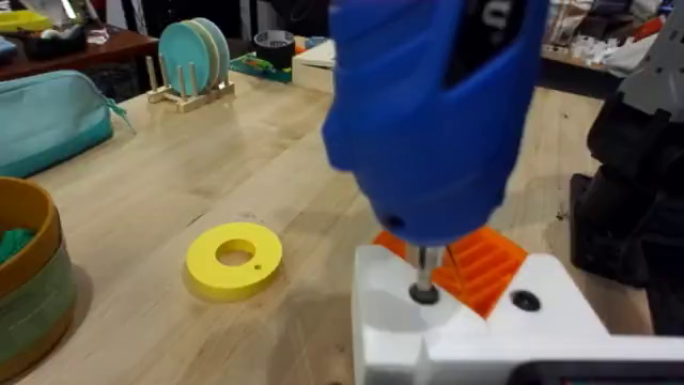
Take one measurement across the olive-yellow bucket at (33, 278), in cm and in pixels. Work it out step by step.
Physical size ≈ 12.9 cm
Edges: (38, 186), (38, 362)
Apparent size = 362 - 186 = 176 px
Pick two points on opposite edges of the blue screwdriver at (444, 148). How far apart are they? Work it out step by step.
Physical size ≈ 5.5 cm
Edges: (324, 141), (518, 153)
Apparent size = √((518 - 324)² + (153 - 141)²) = 194 px
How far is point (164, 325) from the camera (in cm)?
32.1
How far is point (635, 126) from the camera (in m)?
0.350
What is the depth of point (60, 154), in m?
0.499
